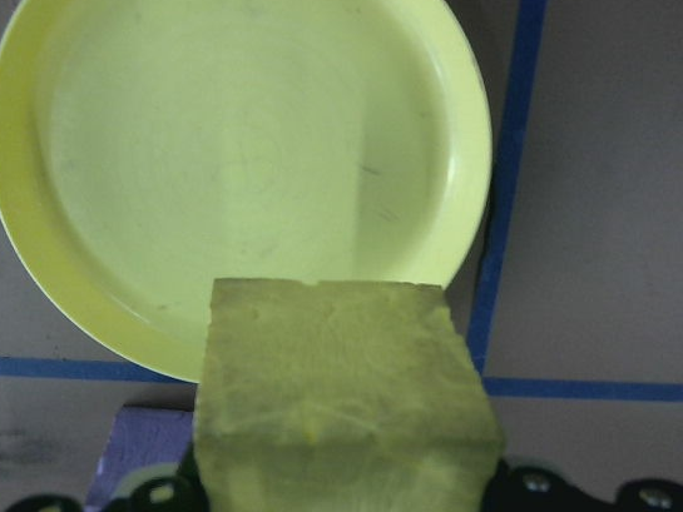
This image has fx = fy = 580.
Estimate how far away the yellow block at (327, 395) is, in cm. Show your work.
Real size ≈ 6.1 cm
Edges: (197, 395), (486, 395)
Size in pixels = 486 - 197 = 289 px
Depth = focal length · real size / size in pixels = 580 · 6.1 / 289 = 12.2 cm
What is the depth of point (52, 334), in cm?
25.6
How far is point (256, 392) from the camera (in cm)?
12.2
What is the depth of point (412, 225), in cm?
23.5
